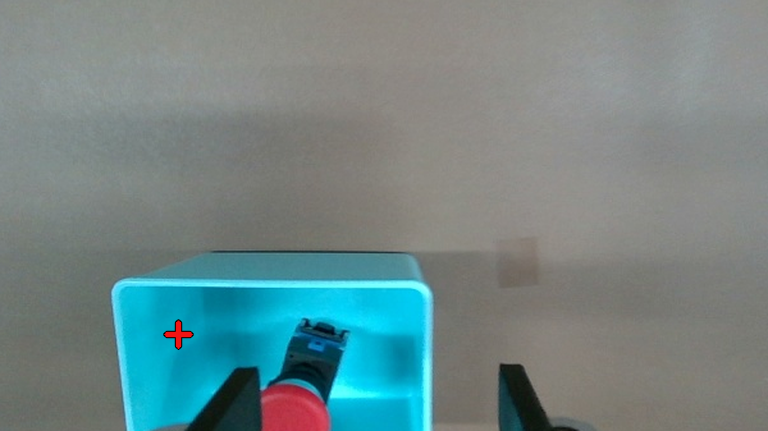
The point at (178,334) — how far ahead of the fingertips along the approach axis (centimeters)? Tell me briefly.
The gripper's remaining advance to be level with the point at (178,334) is 9.7 centimeters.
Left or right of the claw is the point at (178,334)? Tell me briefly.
For alignment with the point at (178,334), the direction of travel is left.
